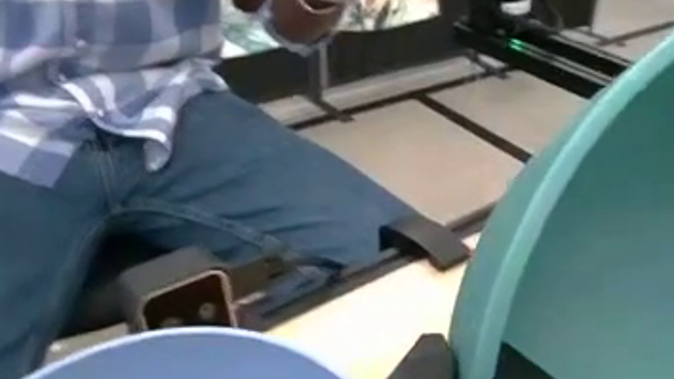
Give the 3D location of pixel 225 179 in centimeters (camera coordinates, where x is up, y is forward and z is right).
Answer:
(0.8, 64.9, -11.3)

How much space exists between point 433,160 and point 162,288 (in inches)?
71.15

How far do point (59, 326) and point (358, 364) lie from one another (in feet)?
1.336

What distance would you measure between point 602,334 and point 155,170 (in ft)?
1.963

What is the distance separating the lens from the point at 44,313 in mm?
592

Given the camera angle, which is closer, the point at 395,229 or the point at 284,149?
the point at 395,229

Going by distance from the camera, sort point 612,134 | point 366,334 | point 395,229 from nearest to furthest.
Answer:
point 612,134
point 366,334
point 395,229

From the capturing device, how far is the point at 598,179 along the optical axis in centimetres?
11.6

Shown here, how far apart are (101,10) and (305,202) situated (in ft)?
0.844

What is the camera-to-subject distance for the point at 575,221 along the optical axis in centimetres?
11.7

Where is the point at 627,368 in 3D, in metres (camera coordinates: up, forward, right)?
(-0.039, 0.127, 0.063)

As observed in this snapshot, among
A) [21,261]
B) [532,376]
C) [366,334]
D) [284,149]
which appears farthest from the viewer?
[284,149]

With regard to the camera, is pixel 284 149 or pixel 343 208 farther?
pixel 284 149

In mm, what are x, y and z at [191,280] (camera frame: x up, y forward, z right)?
(-43, 293, -68)

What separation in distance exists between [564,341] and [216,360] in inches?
5.92

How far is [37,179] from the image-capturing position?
0.630 m

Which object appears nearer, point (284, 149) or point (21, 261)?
point (21, 261)

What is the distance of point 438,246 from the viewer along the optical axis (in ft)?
1.248

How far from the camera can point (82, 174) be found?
64.8 cm

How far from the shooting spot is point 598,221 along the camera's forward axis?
12.0cm

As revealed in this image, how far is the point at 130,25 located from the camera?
2.054 ft

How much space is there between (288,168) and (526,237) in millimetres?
574

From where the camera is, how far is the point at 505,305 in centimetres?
8.1
